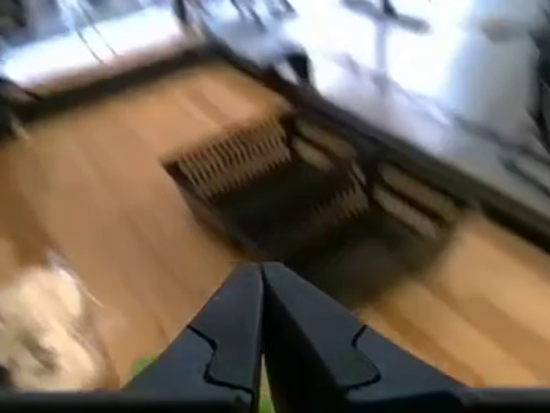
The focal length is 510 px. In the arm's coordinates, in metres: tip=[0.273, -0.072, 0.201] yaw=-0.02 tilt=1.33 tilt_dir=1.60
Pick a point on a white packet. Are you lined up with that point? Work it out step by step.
White packet: pixel (37, 322)
Going straight down, the gripper lands: below the image
Offset right in the image ≈ -0.168 m
Offset up in the image ≈ 0.157 m
Image right, in the arm's axes = (cos(yaw), sin(yaw)) = (cos(-0.02), sin(-0.02)) = (1.000, -0.020)
Image up, in the arm's axes = (-sin(yaw), cos(yaw)) = (0.020, 1.000)
Move = offset right * image right + offset up * image up = -0.168 * (1.000, -0.020) + 0.157 * (0.020, 1.000) = (-0.165, 0.160) m
Goal = tip + move = (0.273, -0.072) + (-0.165, 0.160) = (0.108, 0.088) m
Length of the move = sqrt((-0.165)^2 + 0.160^2) = 0.230 m
Lined up (within 0.02 m)? 0.230 >= 0.02, so no
